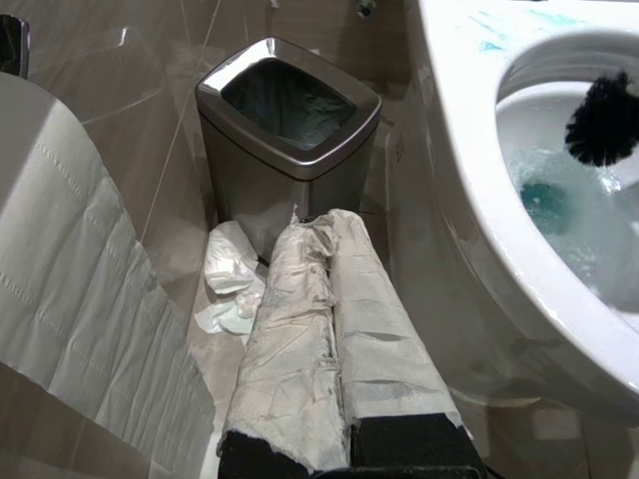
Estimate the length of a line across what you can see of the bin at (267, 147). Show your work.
True size ~ 27.5 cm
Endpoints: (211, 180), (371, 89)
Apparent size = sqrt((371 - 211)**2 + (180 - 89)**2) = 184 px
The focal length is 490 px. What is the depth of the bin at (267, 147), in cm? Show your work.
Distance = focal length * true size / apparent size = 490 * 27.5 / 184 = 73.2 cm
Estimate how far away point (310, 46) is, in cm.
107.8
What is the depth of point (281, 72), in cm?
72.4
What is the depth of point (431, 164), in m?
0.483
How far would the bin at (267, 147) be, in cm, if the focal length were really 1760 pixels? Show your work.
Distance = focal length * true size / apparent size = 1760 * 27.5 / 184 = 263.0 cm
